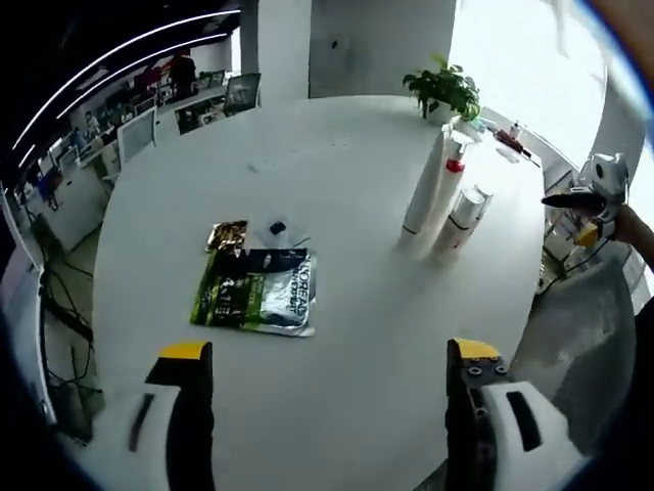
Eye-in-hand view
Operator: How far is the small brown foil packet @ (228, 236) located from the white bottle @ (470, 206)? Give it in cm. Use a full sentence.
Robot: The segment joining the small brown foil packet @ (228, 236) and the white bottle @ (470, 206) has a length of 33 cm.
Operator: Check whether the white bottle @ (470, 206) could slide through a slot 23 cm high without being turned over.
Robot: Yes
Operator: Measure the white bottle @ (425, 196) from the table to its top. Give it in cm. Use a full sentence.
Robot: The white bottle @ (425, 196) rises 15 cm from the table.
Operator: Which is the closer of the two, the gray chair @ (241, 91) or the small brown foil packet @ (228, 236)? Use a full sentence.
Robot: Measured from the camera, the closer of the gray chair @ (241, 91) and the small brown foil packet @ (228, 236) is the small brown foil packet.
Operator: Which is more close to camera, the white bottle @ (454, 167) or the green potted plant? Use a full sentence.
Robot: Comparing the white bottle @ (454, 167) with the green potted plant, the nearer to the camera is the white bottle.
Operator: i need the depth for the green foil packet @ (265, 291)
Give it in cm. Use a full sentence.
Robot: The distance between the camera and the green foil packet @ (265, 291) comes out to 25 cm.
